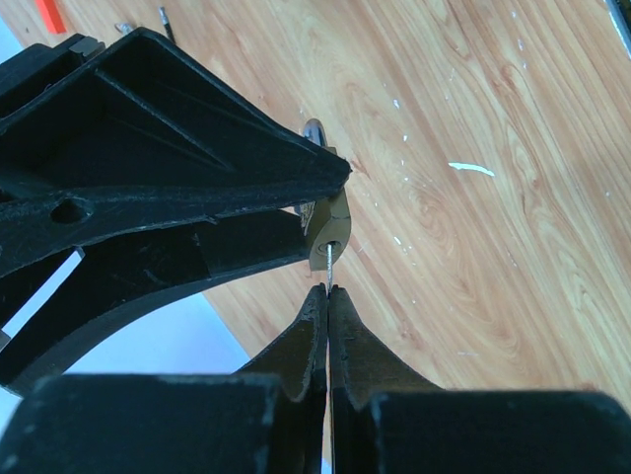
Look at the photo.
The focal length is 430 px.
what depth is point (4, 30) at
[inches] About 28.1 in.
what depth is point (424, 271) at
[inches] About 15.1 in.
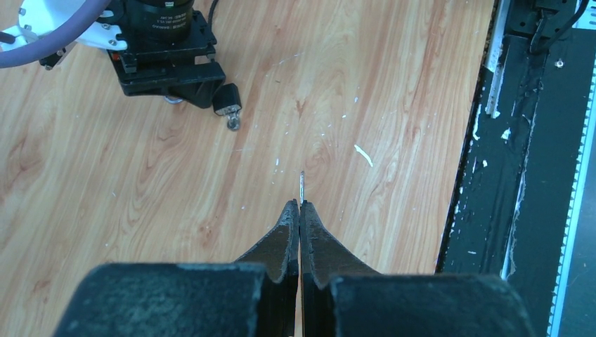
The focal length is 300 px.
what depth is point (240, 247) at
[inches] About 14.5 in.
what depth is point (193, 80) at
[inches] About 12.1 in.
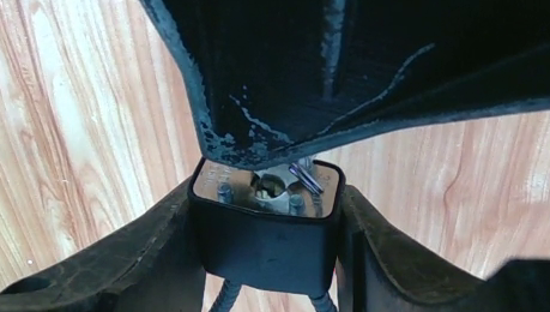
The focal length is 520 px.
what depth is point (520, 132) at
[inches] About 9.2 in.
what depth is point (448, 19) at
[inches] About 2.4 in.
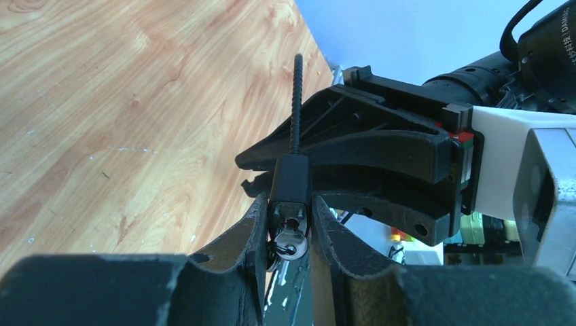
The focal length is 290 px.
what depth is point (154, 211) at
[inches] About 10.6 in.
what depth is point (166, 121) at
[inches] About 11.6 in.
